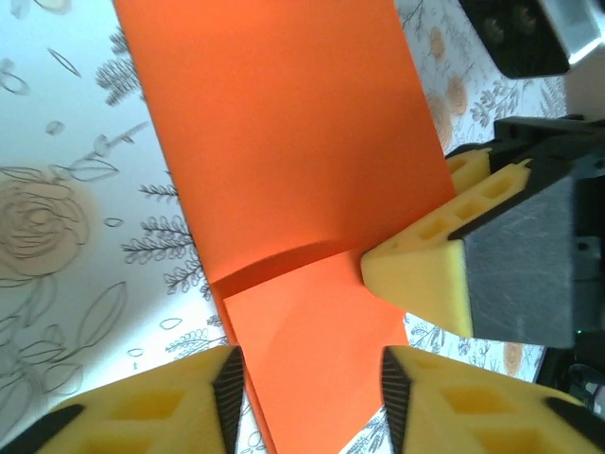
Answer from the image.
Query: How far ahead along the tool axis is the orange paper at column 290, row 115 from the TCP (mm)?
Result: 70 millimetres
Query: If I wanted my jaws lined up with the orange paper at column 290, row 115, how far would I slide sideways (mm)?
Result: 8 millimetres left
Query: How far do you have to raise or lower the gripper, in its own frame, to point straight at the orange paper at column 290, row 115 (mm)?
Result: 50 millimetres up
